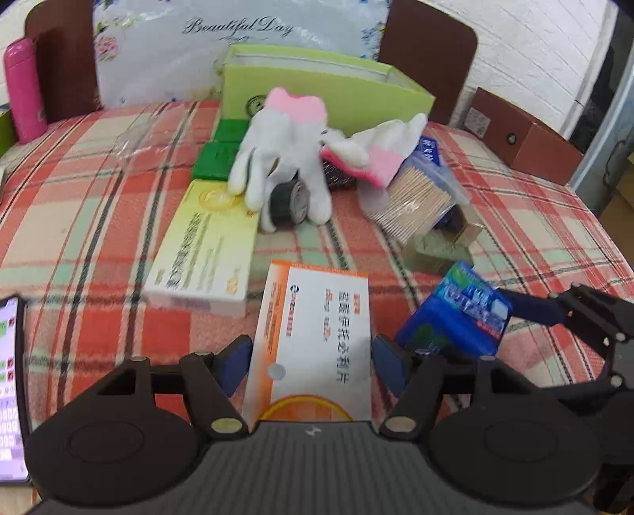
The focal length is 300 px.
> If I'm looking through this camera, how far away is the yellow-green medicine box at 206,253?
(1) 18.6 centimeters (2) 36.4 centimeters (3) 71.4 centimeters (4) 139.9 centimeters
1
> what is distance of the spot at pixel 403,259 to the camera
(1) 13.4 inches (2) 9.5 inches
2
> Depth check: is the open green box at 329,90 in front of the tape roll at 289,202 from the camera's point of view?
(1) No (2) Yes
1
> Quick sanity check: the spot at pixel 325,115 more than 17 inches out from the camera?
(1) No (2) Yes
1
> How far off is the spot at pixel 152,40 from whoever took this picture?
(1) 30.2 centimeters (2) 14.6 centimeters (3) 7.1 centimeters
1
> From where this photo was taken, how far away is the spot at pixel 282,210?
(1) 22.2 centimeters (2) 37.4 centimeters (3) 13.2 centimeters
1
